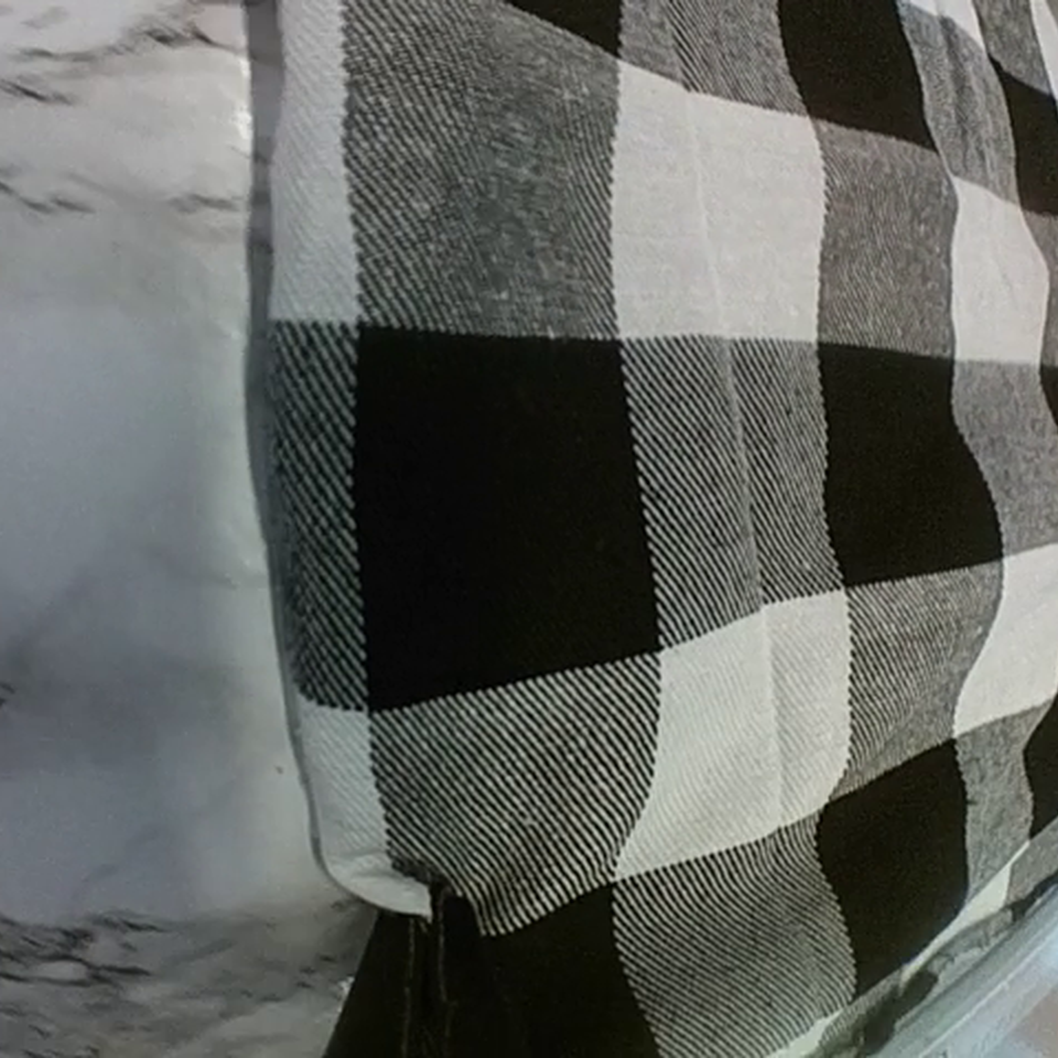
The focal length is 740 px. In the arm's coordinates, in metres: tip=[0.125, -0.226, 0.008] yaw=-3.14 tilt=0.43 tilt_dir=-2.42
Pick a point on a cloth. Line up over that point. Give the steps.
Cloth: at (695, 318)
Spot straight below the gripper: (421, 918)
Gap right in the image ~ 0.036 m
Gap up in the image ~ 0.082 m
Image right, in the arm's axes = (cos(yaw), sin(yaw)) = (cos(-3.14), sin(-3.14)) = (-1.000, -0.002)
Image up, in the arm's axes = (-sin(yaw), cos(yaw)) = (0.002, -1.000)
Move = gap right * image right + gap up * image up = 0.036 * (-1.000, -0.002) + 0.082 * (0.002, -1.000) = (-0.036, -0.082) m
Goal = tip + move = (0.125, -0.226) + (-0.036, -0.082) = (0.089, -0.308) m
Distance to move = sqrt((-0.036)**2 + (-0.082)**2) = 0.090 m
Lined up before the move (within 0.02 m)? 0.090 >= 0.02, so no
